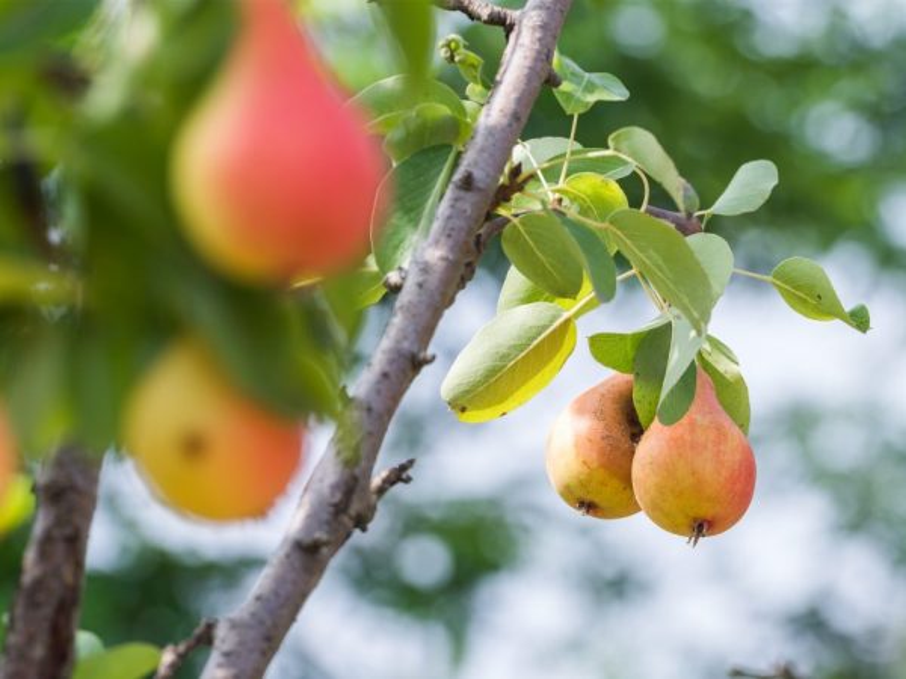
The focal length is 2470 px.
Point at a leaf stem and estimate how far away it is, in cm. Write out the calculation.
Pixel: (568, 150)
Edge pixels: (560, 184), (577, 113)
Apparent size = √((577 - 560)² + (184 - 113)²) = 73 px
Physical size ≈ 3.3 cm
Depth = focal length · physical size / apparent size = 2470 · 3.3 / 73 = 111.7 cm
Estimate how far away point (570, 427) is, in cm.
119.2
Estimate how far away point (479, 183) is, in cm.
91.2
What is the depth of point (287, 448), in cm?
68.9
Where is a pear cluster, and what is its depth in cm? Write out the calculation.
Pixel: (653, 460)
Edge pixels: (548, 438), (754, 483)
Apparent size = √((754 - 548)² + (483 - 438)²) = 211 px
Physical size ≈ 9.9 cm
Depth = focal length · physical size / apparent size = 2470 · 9.9 / 211 = 115.9 cm
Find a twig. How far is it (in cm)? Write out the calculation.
Pixel: (677, 221)
Edge pixels: (645, 208), (701, 230)
Apparent size = √((701 - 645)² + (230 - 208)²) = 60 px
Physical size ≈ 2.8 cm
Depth = focal length · physical size / apparent size = 2470 · 2.8 / 60 = 115.3 cm
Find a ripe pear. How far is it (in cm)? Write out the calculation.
Pixel: (207, 438)
Edge pixels: (142, 377), (274, 501)
Apparent size = √((274 - 142)² + (501 - 377)²) = 181 px
Physical size ≈ 5.0 cm
Depth = focal length · physical size / apparent size = 2470 · 5.0 / 181 = 68.2 cm
